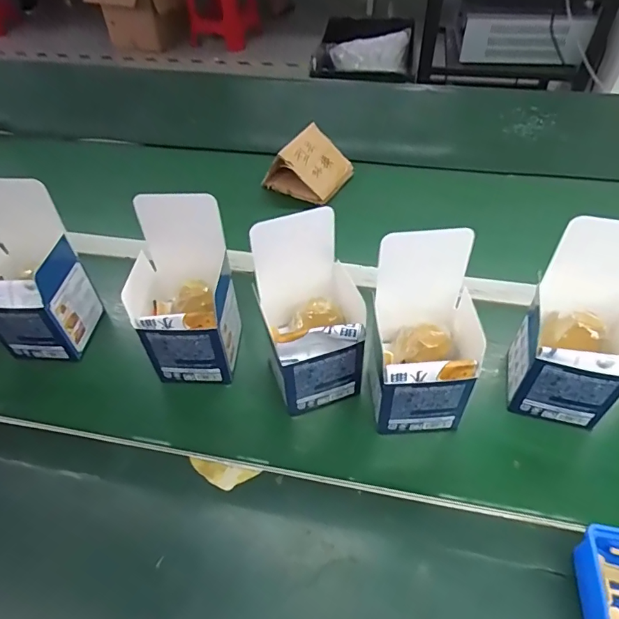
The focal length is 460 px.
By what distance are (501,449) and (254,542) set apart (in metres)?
0.27

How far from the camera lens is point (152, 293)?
0.48 m

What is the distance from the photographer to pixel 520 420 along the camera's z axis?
484 millimetres

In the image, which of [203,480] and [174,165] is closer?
[203,480]

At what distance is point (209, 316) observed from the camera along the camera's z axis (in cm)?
44.9

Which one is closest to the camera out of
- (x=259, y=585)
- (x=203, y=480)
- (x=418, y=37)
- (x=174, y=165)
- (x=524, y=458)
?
(x=259, y=585)

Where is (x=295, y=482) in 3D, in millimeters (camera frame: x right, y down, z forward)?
(-13, 159, 422)

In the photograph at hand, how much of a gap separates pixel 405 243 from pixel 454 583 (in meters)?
0.28

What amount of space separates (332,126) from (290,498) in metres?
0.90

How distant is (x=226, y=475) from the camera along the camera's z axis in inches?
16.87

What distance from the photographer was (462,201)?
2.557 feet

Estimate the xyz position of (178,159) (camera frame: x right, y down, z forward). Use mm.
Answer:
(-306, -352, 1076)

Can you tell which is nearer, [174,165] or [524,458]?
[524,458]

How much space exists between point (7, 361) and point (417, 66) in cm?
231.7

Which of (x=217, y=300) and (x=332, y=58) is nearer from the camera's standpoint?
(x=217, y=300)

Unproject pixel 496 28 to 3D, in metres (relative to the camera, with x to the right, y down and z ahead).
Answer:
(0.739, -1.110, 1.814)

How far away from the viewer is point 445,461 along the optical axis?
489 mm

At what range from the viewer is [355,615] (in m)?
0.36

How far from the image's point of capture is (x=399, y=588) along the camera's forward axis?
14.37 inches

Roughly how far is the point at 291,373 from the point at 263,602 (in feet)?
0.61

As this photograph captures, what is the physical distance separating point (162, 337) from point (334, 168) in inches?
16.64

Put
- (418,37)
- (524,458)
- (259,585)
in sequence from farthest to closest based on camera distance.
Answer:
(418,37) → (524,458) → (259,585)

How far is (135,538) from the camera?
40.5 cm
